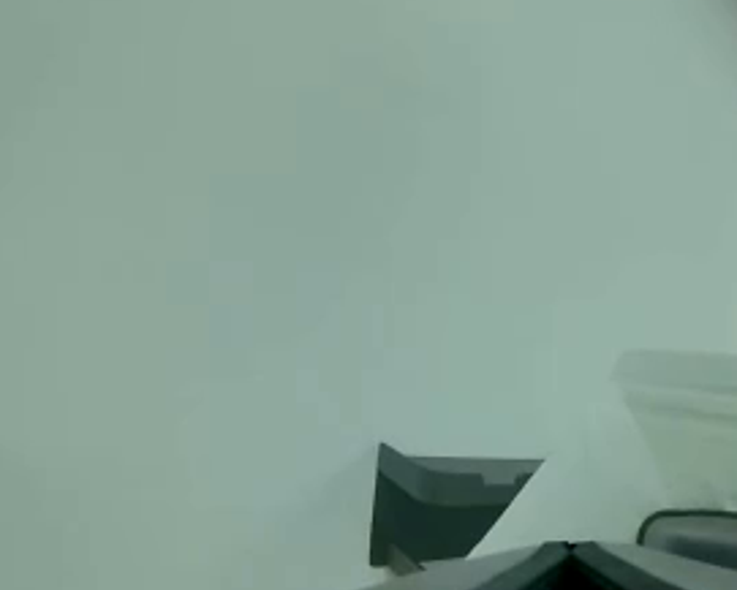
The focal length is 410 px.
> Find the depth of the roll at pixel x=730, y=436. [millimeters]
~78mm.
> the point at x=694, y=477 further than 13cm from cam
No.
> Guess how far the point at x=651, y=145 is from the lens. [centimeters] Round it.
~47cm.
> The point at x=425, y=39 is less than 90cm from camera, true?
Yes.
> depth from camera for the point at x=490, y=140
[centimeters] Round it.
~38cm.
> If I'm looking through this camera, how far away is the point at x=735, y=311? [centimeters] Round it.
~50cm.
